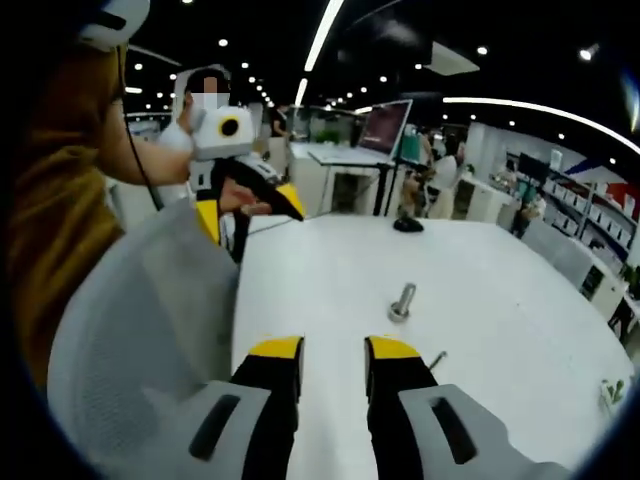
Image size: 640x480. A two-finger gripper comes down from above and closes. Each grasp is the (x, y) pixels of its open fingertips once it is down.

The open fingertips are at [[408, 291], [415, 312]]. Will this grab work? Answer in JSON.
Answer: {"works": true}

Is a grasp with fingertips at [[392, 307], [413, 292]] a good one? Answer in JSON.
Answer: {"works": true}

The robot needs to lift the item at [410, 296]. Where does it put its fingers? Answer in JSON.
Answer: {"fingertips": [[386, 297], [422, 304]]}

